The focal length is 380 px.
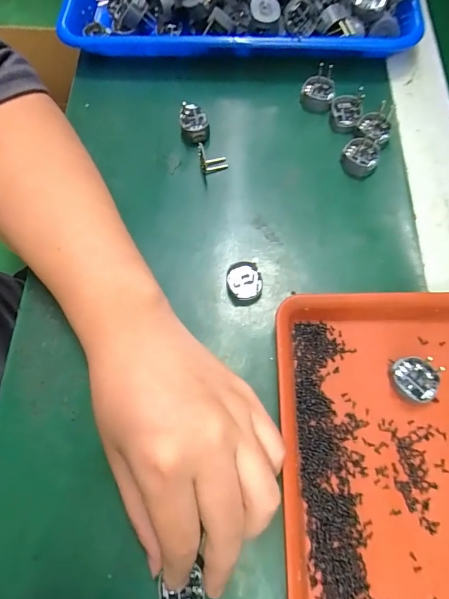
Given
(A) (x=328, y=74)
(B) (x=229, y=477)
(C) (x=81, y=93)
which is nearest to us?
(B) (x=229, y=477)

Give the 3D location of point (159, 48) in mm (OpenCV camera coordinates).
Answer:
(-61, -235, 360)

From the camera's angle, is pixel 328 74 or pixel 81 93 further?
pixel 81 93

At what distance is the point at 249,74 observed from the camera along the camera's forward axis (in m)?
0.36

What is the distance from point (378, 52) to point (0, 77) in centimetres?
30.7

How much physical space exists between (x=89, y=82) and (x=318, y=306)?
0.32 m

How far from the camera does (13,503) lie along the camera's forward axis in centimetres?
23.4

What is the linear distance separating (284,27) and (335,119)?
0.324 feet

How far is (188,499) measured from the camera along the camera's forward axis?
0.17 m

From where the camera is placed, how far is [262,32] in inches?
13.50

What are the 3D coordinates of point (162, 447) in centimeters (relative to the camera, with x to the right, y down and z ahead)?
(-2.8, 6.6, 17.2)

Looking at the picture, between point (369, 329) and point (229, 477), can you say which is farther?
point (369, 329)

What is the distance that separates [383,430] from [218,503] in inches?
4.66

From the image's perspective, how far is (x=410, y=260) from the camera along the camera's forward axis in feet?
0.93

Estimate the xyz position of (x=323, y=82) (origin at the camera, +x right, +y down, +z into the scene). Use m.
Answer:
(0.088, -0.192, 0.340)

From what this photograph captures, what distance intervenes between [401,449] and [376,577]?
0.07 meters

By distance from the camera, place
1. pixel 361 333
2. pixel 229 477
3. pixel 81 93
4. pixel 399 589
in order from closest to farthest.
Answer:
pixel 229 477 < pixel 399 589 < pixel 361 333 < pixel 81 93

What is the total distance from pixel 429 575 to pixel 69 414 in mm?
230

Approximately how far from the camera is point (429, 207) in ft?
0.99

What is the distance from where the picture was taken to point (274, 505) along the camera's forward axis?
19.2cm

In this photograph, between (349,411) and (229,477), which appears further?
(349,411)

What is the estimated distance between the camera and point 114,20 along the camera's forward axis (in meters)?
0.38

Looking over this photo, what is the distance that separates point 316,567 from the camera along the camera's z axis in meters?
0.21
